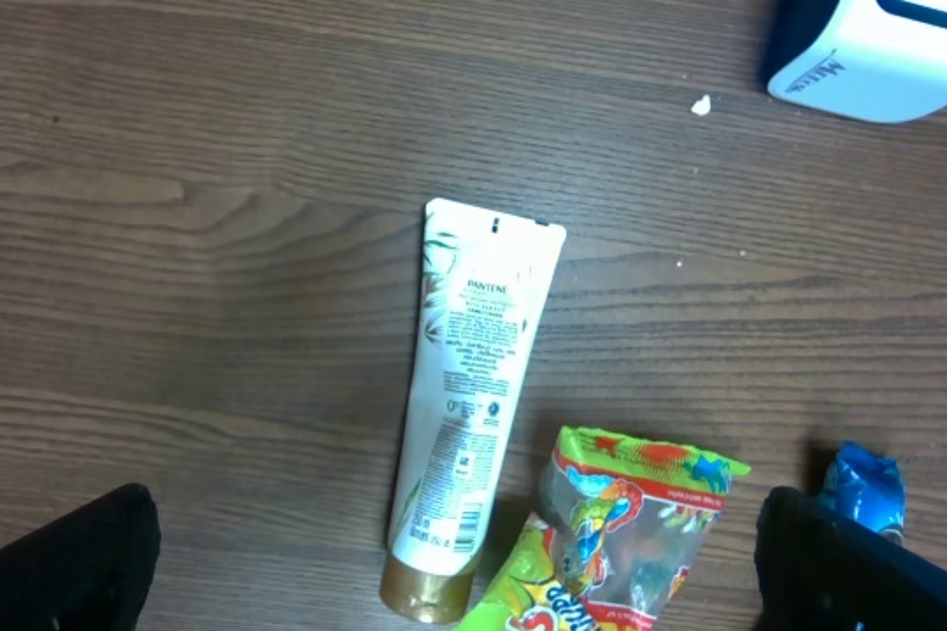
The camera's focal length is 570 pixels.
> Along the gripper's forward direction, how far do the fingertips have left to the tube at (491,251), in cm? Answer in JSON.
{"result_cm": 21.9}
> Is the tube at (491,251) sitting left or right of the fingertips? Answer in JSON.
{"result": "right"}
